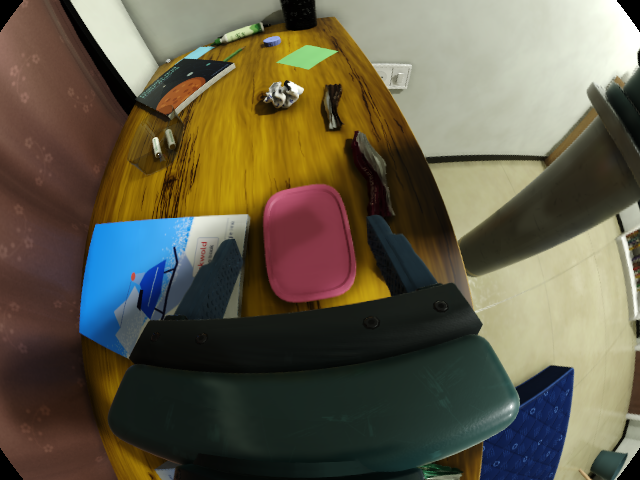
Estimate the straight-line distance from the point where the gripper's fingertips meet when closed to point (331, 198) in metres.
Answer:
0.070

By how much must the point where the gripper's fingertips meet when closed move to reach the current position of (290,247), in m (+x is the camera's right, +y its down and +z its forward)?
(-0.013, 0.006, 0.042)

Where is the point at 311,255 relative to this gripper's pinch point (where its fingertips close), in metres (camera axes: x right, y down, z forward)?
(0.005, 0.013, 0.039)

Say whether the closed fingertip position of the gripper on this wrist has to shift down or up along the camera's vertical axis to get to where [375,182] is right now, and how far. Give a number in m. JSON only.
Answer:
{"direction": "up", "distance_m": 0.055}

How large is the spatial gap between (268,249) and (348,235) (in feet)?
0.227

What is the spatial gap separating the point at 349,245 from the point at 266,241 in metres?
0.071

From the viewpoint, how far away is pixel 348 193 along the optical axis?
21.5cm

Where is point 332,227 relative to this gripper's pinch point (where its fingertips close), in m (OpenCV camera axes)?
(0.023, -0.011, 0.045)

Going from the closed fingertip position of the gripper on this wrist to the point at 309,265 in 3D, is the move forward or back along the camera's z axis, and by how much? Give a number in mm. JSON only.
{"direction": "forward", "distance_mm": 36}

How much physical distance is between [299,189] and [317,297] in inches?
3.91

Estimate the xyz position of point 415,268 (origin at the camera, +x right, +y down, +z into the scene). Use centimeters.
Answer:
(4.1, 1.2, 9.2)

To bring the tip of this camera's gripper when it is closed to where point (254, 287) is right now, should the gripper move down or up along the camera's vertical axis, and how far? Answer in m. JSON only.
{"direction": "down", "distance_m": 0.041}

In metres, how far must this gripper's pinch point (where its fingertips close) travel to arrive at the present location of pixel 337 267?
0.048

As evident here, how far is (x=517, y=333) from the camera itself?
0.773 metres

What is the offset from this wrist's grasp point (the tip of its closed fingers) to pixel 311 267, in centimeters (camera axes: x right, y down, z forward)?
(0.5, 2.2, 3.5)

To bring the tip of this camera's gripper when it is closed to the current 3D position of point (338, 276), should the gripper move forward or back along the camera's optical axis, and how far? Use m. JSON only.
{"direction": "forward", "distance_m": 0.031}

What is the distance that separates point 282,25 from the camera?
38.5 cm

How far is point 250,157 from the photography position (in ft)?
0.785

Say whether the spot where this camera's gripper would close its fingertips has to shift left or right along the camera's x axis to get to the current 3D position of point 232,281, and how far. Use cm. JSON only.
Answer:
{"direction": "left", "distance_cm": 4.1}

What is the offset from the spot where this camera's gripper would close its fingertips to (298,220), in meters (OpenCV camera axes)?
(-0.006, -0.017, 0.050)
